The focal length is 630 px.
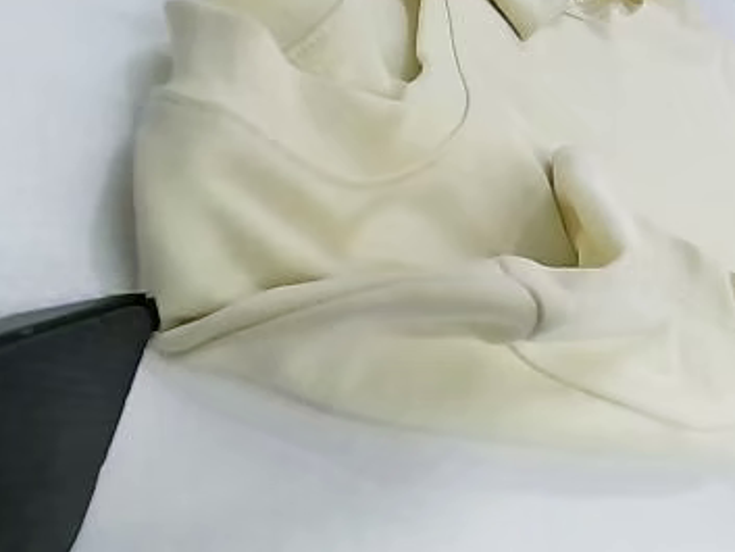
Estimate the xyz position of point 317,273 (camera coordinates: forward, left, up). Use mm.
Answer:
(117, 9, 0)

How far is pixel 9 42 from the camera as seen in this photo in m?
0.118

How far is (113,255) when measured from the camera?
11.1 centimetres

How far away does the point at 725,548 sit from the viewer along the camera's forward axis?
0.567 feet

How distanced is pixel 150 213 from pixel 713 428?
15.7 cm

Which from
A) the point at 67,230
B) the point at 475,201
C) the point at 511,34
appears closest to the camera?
the point at 67,230

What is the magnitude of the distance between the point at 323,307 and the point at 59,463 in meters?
0.044

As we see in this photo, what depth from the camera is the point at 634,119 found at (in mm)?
248

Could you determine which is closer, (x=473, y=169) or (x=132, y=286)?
(x=132, y=286)

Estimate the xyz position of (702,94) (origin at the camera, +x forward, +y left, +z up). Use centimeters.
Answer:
(30.7, -17.4, 9.5)

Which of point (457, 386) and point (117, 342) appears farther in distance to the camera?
point (457, 386)

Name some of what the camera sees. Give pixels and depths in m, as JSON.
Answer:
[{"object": "shirt", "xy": [427, 217], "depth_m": 0.146}]

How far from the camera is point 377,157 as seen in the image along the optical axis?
13.6cm

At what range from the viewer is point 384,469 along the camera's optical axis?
0.401ft

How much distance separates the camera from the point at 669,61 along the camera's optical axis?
298 millimetres

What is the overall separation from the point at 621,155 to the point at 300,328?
16.7 cm

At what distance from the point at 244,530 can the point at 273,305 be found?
0.036 metres

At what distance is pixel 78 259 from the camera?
0.355ft
